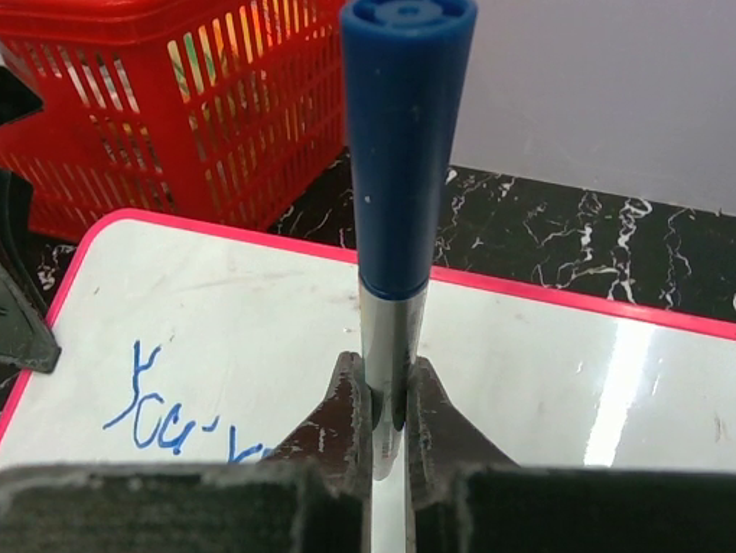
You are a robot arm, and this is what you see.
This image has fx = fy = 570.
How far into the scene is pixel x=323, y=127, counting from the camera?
~61.9 cm.
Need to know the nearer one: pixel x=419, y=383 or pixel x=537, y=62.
Pixel x=419, y=383.
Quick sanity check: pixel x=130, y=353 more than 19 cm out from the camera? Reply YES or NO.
YES.
